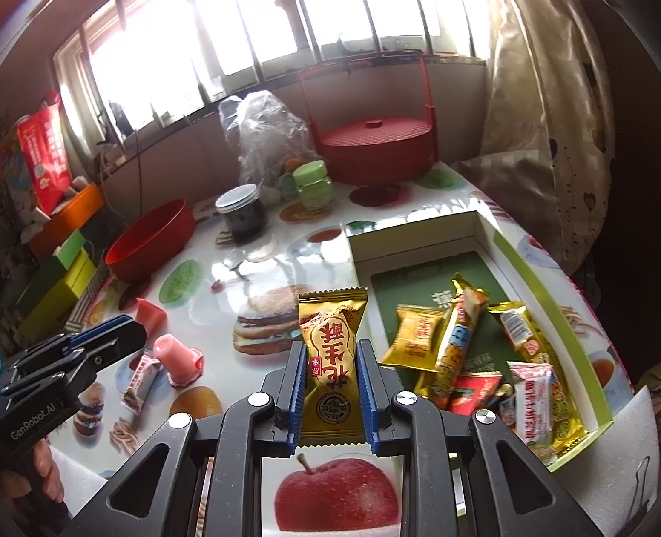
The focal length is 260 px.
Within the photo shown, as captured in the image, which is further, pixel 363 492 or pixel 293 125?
pixel 293 125

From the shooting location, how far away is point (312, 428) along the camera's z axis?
3.66 inches

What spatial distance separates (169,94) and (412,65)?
592 millimetres

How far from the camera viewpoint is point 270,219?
1.339 ft

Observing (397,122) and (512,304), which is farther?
(397,122)

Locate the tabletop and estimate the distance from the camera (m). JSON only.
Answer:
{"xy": [261, 263], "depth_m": 0.323}

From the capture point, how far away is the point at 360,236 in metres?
0.253

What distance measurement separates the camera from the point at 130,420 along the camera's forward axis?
0.183 meters

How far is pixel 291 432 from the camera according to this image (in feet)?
0.218

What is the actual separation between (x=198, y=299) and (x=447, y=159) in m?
0.654

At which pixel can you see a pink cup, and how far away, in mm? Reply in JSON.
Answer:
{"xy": [178, 359], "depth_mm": 204}

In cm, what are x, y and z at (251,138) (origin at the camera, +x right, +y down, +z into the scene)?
(-13.2, -22.1, 39.1)

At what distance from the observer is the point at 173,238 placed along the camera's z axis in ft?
1.329

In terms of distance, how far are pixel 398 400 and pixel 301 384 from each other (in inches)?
1.43

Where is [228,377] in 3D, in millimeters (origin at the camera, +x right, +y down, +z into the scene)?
(-92, 98, 209)

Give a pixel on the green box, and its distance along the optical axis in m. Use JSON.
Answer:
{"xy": [539, 297], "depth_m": 0.161}

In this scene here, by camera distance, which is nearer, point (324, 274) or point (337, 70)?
point (324, 274)

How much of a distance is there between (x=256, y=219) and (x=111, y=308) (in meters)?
0.319

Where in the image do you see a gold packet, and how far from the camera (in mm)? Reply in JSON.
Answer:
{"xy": [331, 366], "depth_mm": 104}

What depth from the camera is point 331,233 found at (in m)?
0.335

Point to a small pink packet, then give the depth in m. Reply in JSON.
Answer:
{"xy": [140, 380], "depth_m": 0.200}

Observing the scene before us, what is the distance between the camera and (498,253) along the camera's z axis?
0.718ft
